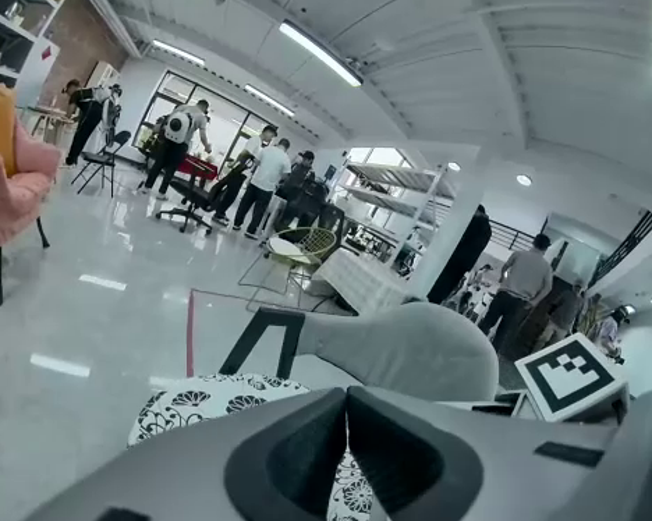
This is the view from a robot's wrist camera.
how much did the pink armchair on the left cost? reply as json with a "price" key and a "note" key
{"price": null, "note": "can't tell what the chair cost from a photo"}
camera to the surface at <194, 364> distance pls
Somewhere near 0.83 meters.
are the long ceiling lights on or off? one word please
on
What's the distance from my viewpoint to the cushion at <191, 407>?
The cushion at <191, 407> sits about 0.28 meters away.
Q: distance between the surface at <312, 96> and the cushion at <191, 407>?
My estimate is 4.84 meters.
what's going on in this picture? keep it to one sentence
a tilted wide-angle view of a bright room with a shiny floor, where several people stand around tables in the background and a grey armchair sits in front of the dark gripper jaws.
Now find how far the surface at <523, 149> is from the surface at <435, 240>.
Best guess: 1.51 meters.
